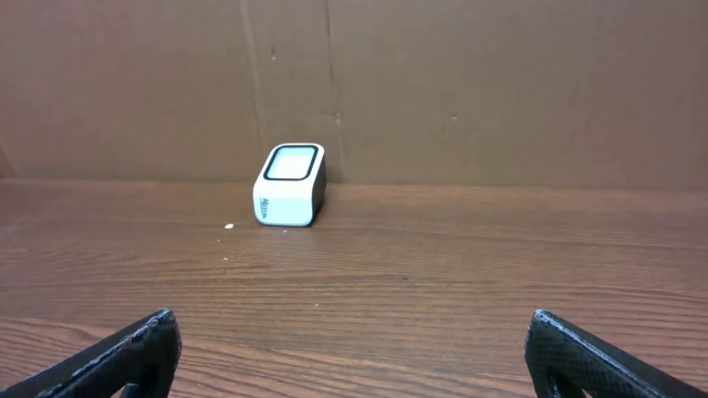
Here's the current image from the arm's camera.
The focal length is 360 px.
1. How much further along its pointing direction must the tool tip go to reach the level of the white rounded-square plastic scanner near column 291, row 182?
Roughly 0.409 meters ahead of the tips.
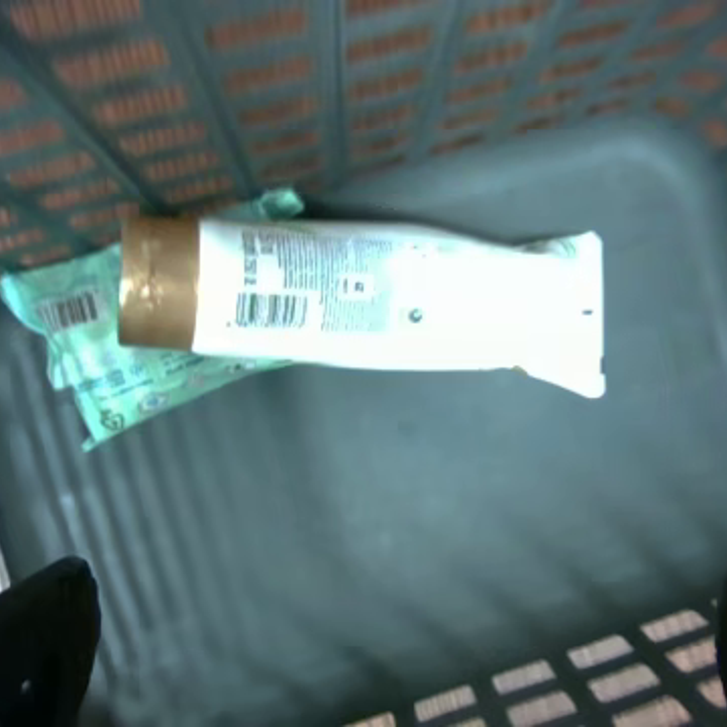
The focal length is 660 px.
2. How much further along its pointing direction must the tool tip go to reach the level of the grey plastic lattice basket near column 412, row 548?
Roughly 0.167 meters ahead of the tips.
